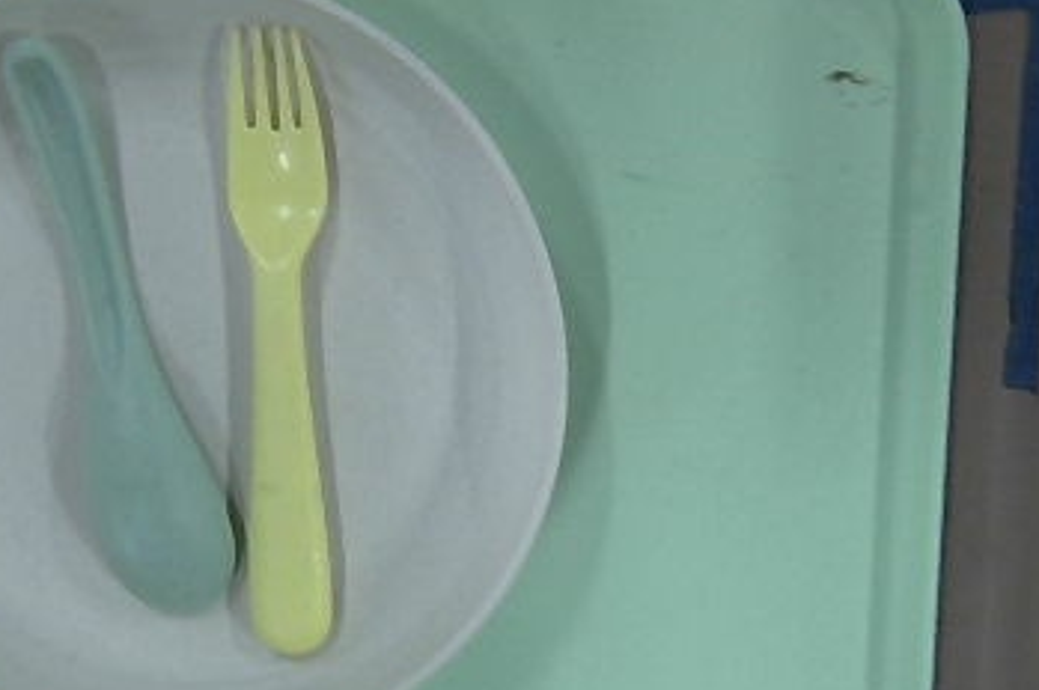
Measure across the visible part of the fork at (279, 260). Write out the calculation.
Real size ≈ 16.1 cm
Opposite edges: (276, 27), (285, 652)
Size in pixels = √((285 - 276)² + (652 - 27)²) = 625 px
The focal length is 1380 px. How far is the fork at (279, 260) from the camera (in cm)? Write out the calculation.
Depth = focal length · real size / size in pixels = 1380 · 16.1 / 625 = 35.5 cm
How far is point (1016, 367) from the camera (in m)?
0.377
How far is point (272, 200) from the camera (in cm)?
35.3
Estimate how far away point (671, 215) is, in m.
0.366
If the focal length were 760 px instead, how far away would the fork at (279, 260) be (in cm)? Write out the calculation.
Depth = focal length · real size / size in pixels = 760 · 16.1 / 625 = 19.6 cm
